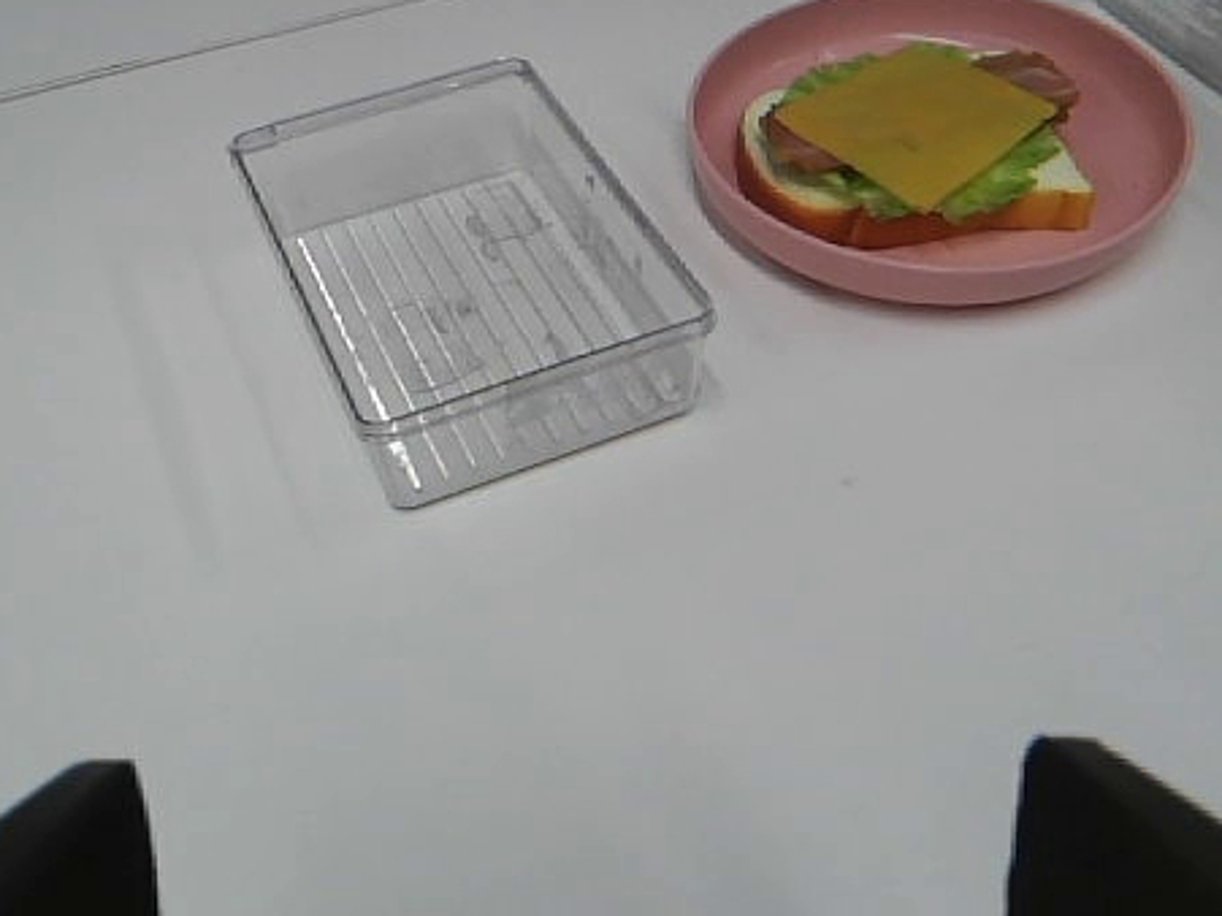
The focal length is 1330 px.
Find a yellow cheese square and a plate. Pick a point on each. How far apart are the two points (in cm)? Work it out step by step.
Yellow cheese square: pixel (917, 117), depth ≈ 55.9 cm
Plate: pixel (1128, 131), depth ≈ 58.1 cm
Offset across the image ≈ 9.6 cm
Depth offset = 58.1 - 55.9 = 2.2 cm
Total distance = √(offset across the image² + depth offset²) = √(9.6² + 2.2²) = 9.8 cm
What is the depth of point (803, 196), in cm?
54.9
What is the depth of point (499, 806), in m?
0.396
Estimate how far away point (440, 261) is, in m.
0.568
